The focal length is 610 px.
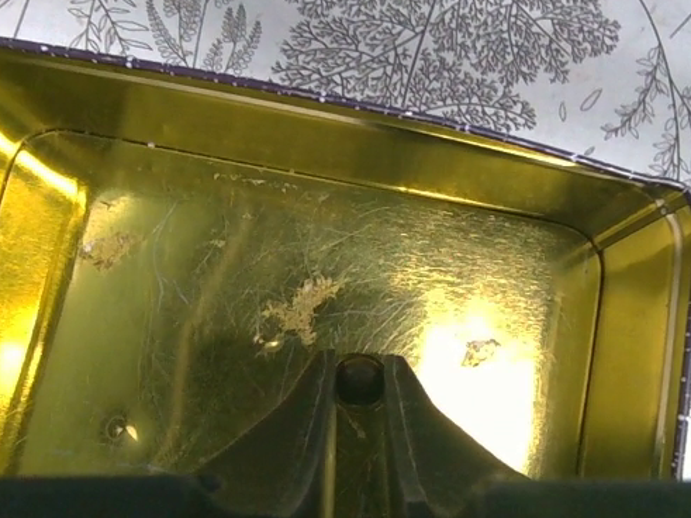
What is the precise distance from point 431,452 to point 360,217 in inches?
3.94

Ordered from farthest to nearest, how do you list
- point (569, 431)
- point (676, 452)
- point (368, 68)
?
point (368, 68), point (569, 431), point (676, 452)

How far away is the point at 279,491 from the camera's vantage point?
2.64 inches

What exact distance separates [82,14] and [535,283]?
0.517 feet

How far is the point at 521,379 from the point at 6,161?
15.1 centimetres

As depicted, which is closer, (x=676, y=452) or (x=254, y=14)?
(x=676, y=452)

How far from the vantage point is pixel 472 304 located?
170mm

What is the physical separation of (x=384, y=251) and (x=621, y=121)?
0.268ft

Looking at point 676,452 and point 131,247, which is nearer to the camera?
point 676,452

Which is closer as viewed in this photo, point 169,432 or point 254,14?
point 169,432

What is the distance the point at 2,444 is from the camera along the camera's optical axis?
16.2 centimetres

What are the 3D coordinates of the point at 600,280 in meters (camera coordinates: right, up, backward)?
(0.074, -0.006, -0.171)

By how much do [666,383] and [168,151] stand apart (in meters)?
0.15

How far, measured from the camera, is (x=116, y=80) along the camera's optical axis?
152 mm

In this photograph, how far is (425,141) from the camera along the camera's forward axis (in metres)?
0.15

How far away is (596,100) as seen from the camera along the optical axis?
0.18 meters

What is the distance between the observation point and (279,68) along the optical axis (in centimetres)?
18.5

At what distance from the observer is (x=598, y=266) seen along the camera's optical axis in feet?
0.56

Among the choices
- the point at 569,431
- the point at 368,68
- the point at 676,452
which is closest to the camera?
the point at 676,452

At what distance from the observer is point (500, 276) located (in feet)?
0.56

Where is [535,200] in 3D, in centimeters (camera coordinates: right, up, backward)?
(5.3, 1.6, -16.8)

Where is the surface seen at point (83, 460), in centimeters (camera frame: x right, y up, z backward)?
(-7.0, -5.4, -16.2)
